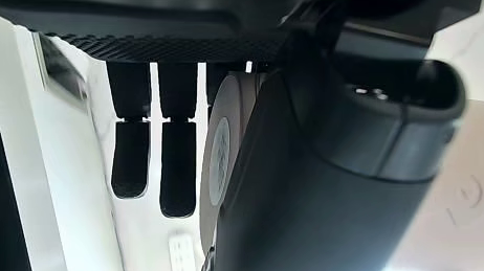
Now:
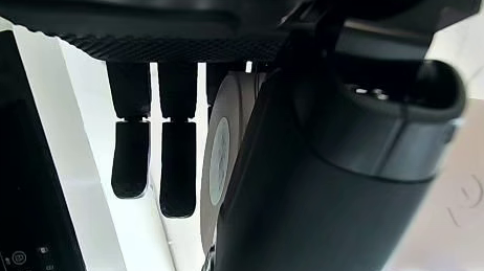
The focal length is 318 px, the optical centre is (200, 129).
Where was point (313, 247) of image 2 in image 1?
on the gripper
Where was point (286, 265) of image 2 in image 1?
on the gripper
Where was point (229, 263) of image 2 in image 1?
on the gripper
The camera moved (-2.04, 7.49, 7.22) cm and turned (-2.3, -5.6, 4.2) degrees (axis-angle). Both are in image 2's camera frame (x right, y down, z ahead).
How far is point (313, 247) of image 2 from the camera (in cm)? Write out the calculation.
Match in image 1: it moves with the camera, so can't triangulate
Depth ~ 6.3 cm
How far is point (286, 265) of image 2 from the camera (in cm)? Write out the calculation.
Match in image 1: it moves with the camera, so can't triangulate
Depth ~ 6.6 cm
